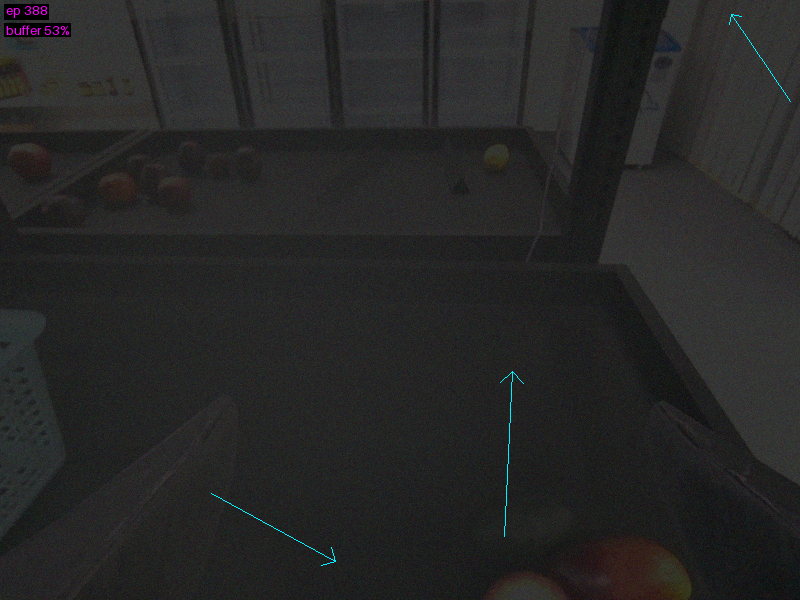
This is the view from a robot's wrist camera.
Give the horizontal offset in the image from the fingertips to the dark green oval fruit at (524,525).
10.9 cm right.
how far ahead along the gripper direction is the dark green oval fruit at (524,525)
22.6 cm.
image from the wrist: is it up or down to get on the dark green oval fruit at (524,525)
Down.
